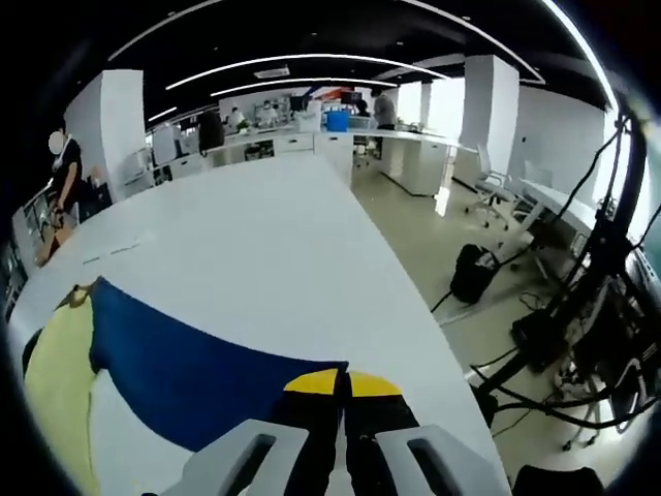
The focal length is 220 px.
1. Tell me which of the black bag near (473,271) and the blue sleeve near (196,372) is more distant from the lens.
It's the black bag.
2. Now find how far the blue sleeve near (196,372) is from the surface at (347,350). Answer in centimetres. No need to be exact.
They're about 13 cm apart.
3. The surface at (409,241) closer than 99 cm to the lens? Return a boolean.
false
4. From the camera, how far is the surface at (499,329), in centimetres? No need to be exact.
The depth is 101 cm.
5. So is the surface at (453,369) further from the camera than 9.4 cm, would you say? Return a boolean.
true
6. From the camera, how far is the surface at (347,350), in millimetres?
Around 169 mm.
